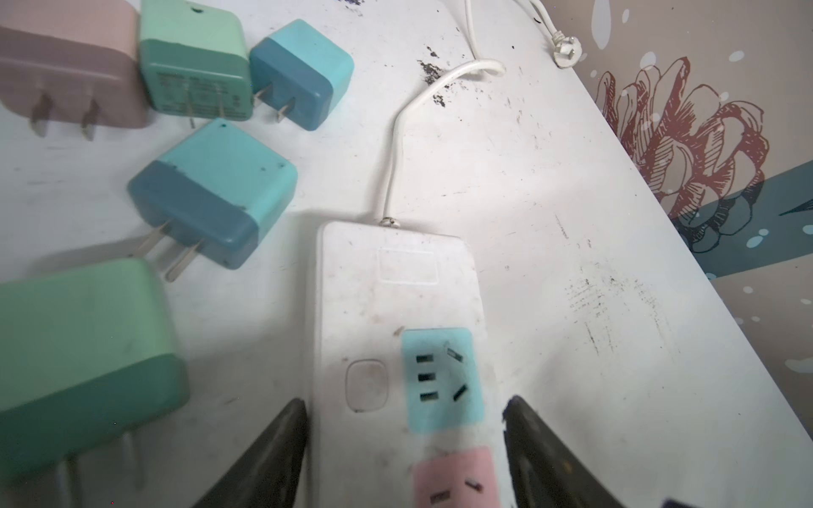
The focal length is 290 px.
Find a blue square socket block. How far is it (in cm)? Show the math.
Pixel: (218, 186)
Edges: (177, 240), (248, 134)
Size in pixels = sqrt((248 - 177)^2 + (240 - 134)^2) = 128 px
Actual size: about 4.9 cm
Depth = focal length * actual size / size in pixels = 290 * 4.9 / 128 = 11.1 cm
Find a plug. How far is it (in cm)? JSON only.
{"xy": [193, 51], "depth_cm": 12.5}
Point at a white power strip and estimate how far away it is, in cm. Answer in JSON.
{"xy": [407, 445], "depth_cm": 9.6}
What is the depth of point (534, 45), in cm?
37.3
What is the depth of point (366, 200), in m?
0.17
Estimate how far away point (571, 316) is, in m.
0.21
